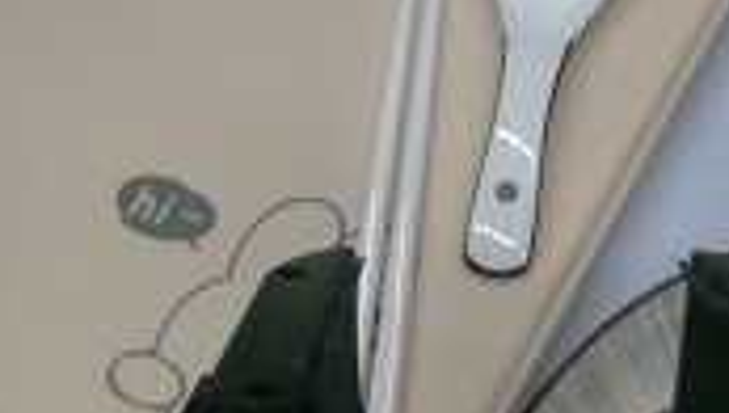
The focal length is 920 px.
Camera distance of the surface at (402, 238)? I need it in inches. Approximately 9.4 inches.
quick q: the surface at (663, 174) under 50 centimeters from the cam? Yes
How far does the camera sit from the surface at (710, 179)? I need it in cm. 23.4 centimeters or so.
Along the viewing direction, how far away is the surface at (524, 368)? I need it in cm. Roughly 20.9 centimeters from the viewpoint.
